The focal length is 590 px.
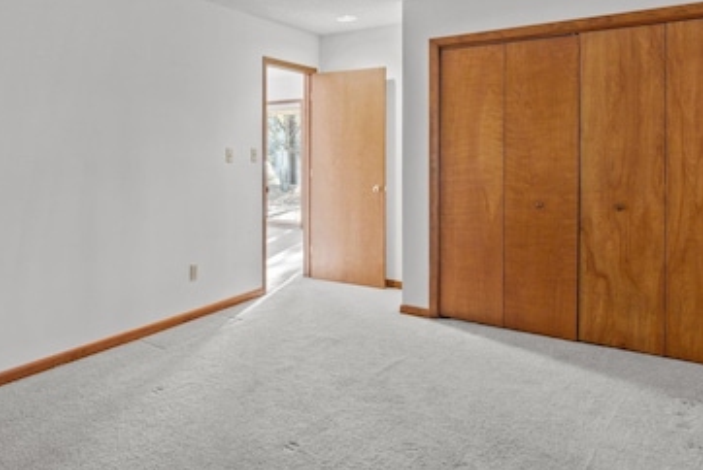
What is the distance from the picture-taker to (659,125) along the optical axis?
3866 millimetres

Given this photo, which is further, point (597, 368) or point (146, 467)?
point (597, 368)

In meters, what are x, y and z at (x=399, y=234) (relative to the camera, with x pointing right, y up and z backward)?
(0.41, 0.03, -5.60)

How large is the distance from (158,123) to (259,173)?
125cm

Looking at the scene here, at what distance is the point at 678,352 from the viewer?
399cm

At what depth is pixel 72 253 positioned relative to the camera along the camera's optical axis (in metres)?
3.39

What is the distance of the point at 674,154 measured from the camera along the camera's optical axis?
3845mm

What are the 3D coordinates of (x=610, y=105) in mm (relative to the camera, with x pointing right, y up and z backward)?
(1612, 842, -3983)

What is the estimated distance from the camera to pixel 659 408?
3.24 m

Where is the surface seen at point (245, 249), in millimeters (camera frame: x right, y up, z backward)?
(-915, -118, -4964)

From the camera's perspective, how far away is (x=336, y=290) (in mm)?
5492

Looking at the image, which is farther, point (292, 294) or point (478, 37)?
point (292, 294)

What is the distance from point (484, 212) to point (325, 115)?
198 cm

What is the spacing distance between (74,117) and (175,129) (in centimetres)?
89

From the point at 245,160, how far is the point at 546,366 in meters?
2.65

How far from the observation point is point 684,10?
3.67 m

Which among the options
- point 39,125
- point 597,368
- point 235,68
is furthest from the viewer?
point 235,68

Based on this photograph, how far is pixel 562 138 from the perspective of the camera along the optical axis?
13.6ft

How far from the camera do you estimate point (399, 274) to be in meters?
5.66

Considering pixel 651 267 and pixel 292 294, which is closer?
pixel 651 267

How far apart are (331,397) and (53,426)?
53.0 inches

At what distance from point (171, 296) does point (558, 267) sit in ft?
8.78

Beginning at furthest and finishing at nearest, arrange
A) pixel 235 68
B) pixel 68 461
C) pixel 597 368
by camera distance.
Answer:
1. pixel 235 68
2. pixel 597 368
3. pixel 68 461
